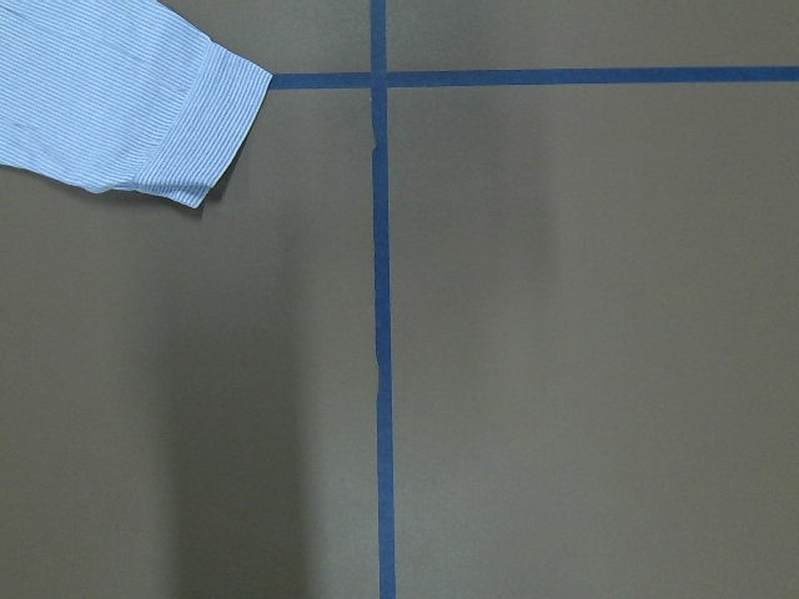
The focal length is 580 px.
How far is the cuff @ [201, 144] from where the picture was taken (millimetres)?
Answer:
The camera is 366 mm from the cuff @ [201, 144].
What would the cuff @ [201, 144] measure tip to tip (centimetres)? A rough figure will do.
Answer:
It comes to about 10 cm.
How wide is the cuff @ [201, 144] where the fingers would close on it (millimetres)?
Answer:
Around 44 mm, I'd say.
